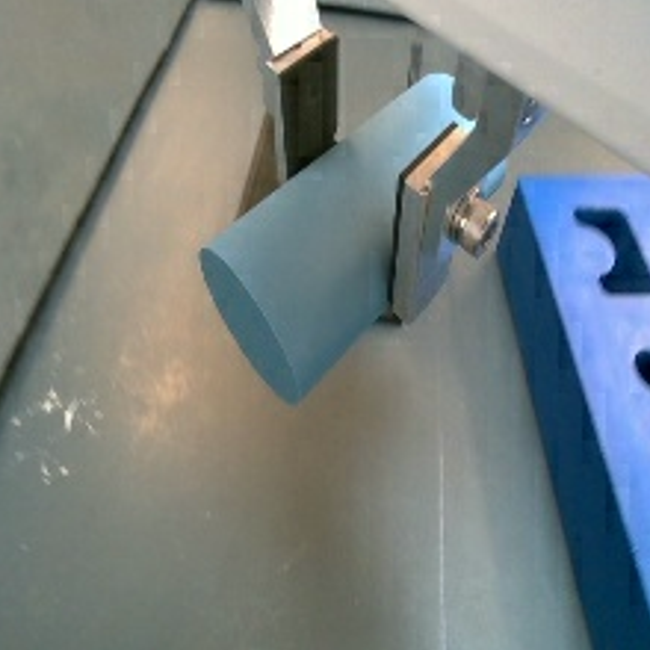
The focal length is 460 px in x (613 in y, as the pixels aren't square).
(1) How far is the peg at pixel (308, 255) from where the picture was taken?
[1] 129 mm [2] 202 mm
Solution: 1
(2) Quick one: depth of the spot at (418, 149)?
[1] 79 mm [2] 150 mm
Solution: 2
(3) Estimate the camera's range to the spot at (388, 648).
[1] 207 mm [2] 453 mm
Solution: 1
